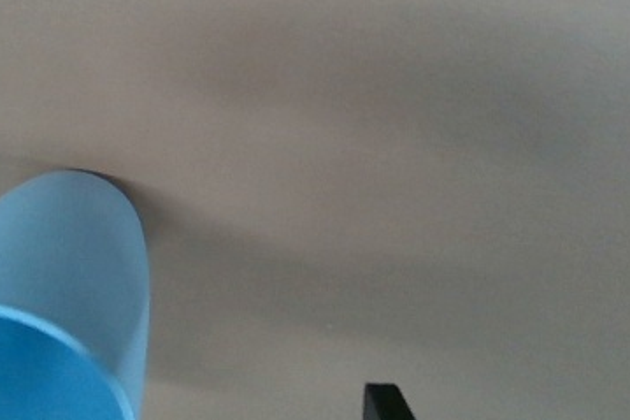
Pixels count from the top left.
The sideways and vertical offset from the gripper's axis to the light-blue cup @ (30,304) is 35 millimetres left and 24 millimetres up.
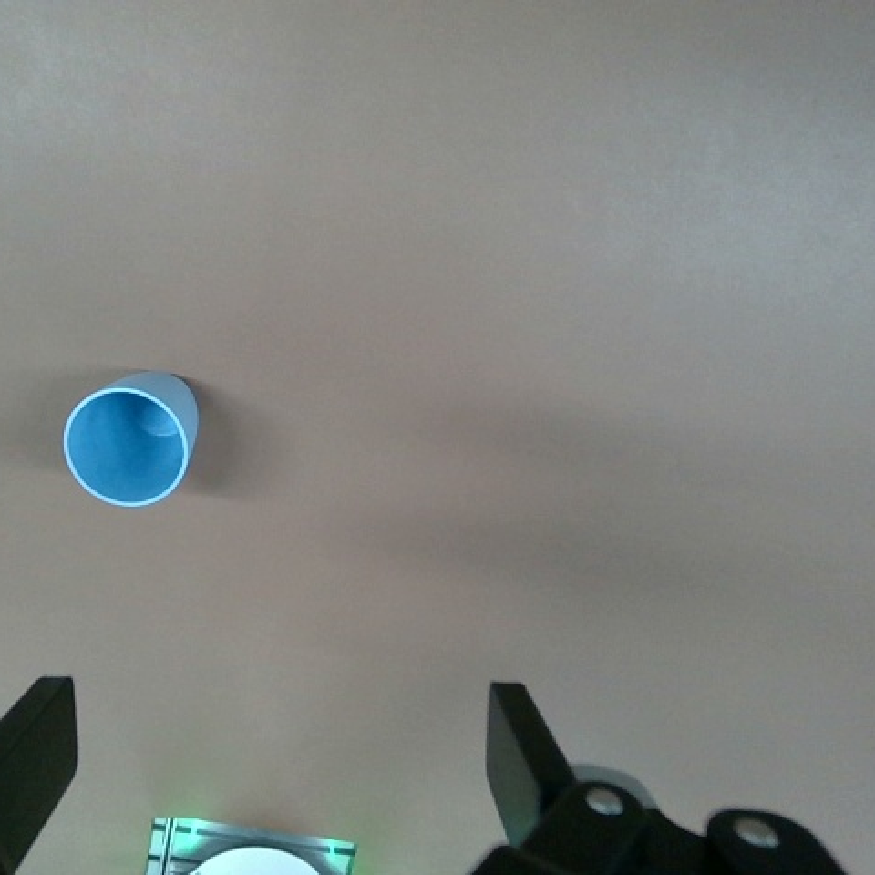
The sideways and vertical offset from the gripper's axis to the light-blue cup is 137 millimetres left and 21 millimetres up.
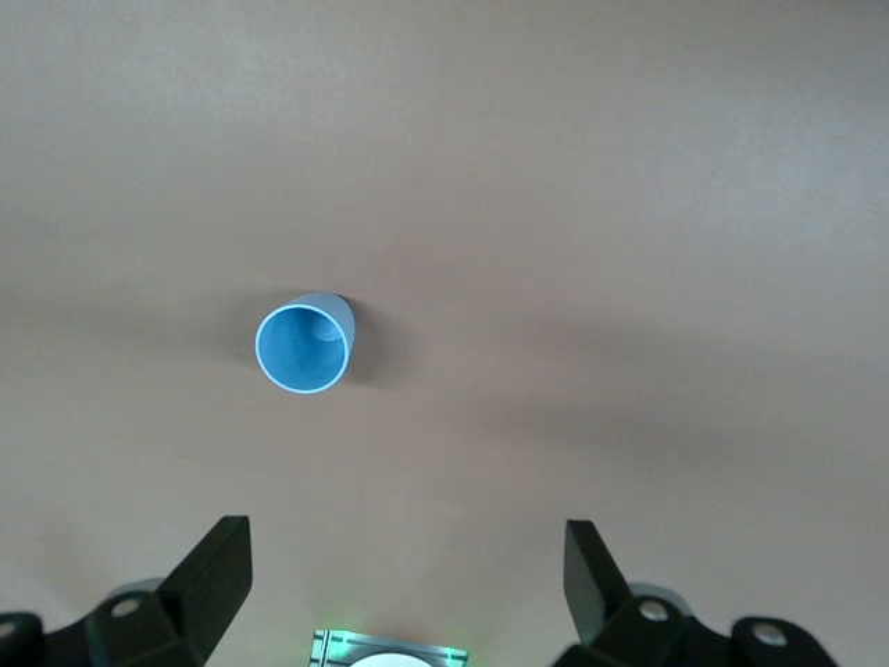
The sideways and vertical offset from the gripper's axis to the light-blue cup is 126 millimetres left and 15 millimetres up.
